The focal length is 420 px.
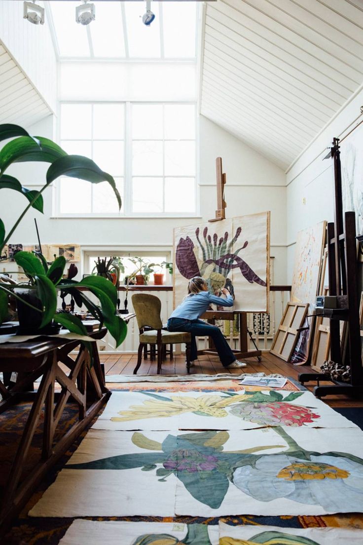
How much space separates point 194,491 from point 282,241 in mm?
5732

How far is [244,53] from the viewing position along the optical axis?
181 inches

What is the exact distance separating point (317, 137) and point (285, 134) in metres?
0.73

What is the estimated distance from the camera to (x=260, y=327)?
22.1 ft

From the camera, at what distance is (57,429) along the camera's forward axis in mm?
2287

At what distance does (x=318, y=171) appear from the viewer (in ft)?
16.4

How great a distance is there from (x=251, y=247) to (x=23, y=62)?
3.85 meters

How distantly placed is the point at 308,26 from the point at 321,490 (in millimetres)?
3648

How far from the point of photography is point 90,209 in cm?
715

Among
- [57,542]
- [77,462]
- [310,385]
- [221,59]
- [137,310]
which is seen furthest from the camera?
[221,59]

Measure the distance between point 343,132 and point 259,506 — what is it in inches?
146

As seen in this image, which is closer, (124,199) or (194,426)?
(194,426)

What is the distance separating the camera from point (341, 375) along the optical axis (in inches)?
126

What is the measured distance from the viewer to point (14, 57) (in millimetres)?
5086

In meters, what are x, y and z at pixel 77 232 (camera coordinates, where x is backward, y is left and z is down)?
(-6.93, 1.73, -0.67)

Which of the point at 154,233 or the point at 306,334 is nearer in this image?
the point at 306,334

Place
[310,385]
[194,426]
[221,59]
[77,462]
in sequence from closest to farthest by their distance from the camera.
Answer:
[77,462]
[194,426]
[310,385]
[221,59]

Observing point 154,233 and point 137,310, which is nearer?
point 137,310

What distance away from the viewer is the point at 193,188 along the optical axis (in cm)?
724

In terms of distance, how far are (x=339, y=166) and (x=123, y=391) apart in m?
2.47

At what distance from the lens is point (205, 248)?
4941mm

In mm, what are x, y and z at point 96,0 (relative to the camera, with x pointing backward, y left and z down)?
(-6039, 1226, -3942)

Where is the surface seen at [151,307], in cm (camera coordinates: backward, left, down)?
(-406, 30, 34)
